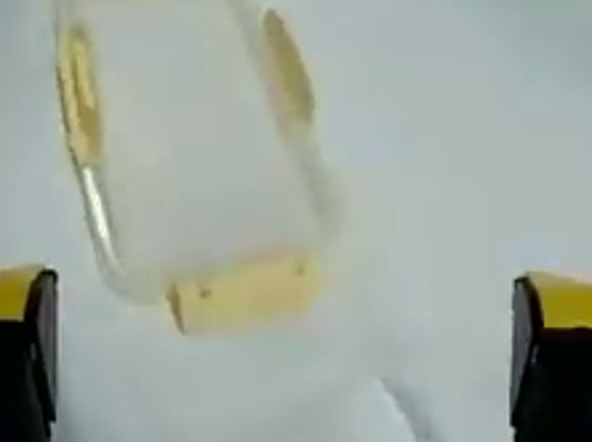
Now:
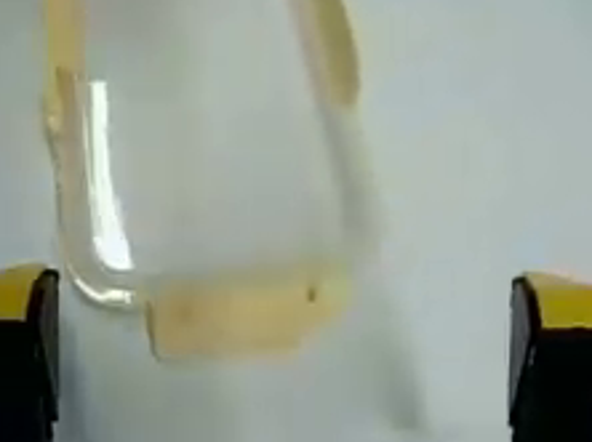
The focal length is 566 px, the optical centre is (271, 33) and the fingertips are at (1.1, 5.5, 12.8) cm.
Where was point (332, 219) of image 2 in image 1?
[307, 214]
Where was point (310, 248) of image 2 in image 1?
[293, 236]
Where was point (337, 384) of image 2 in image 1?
[329, 343]
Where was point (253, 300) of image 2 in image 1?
[255, 278]
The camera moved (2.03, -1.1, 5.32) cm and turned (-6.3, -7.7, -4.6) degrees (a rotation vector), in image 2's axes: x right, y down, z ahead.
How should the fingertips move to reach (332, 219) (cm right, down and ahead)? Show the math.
Match in image 1: (307, 214)
Lens distortion: small
Corrected for the turn = (307, 214) rotated by (6.3, 7.7, 4.6) degrees = (370, 155)
Shift in y = 155 - 219 = -64 px
Pixels from centre = 155 - 33 = 122 px
Depth = (focal length · move down - pixels from centre · move ahead) / shift = (566 · (-1.1) - 122 · 5.32) / (-64) = (-622.6 - 649.04) / (-64) = -1271.64 / (-64) = 19.9 cm
Right of the camera ≈ 2.2 cm
Down from the camera ≈ 6.8 cm
Offset = (right, down, depth) - fingertips = (2.2, 6.8, 19.9) - (1.1, 5.5, 12.8) = (1.1, 1.3, 7.1) cm
Would the fingertips close on that exact spot? no
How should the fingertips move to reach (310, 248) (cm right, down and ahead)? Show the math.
Match in image 1: (293, 236)
Lens distortion: small
Corrected for the turn = (293, 236) rotated by (6.3, 7.7, 4.6) degrees = (354, 174)
Shift in y = 174 - 248 = -74 px
Pixels from centre = 174 - 33 = 141 px
Depth = (focal length · move down - pixels from centre · move ahead) / shift = (566 · (-1.1) - 141 · 5.32) / (-74) = (-622.6 - 750.12) / (-74) = -1372.72 / (-74) = 18.6 cm
Right of the camera ≈ 1.3 cm
Down from the camera ≈ 7.4 cm
Offset = (right, down, depth) - fingertips = (1.3, 7.4, 18.6) - (1.1, 5.5, 12.8) = (0.2, 1.9, 5.8) cm
Would the fingertips close on that exact spot? no
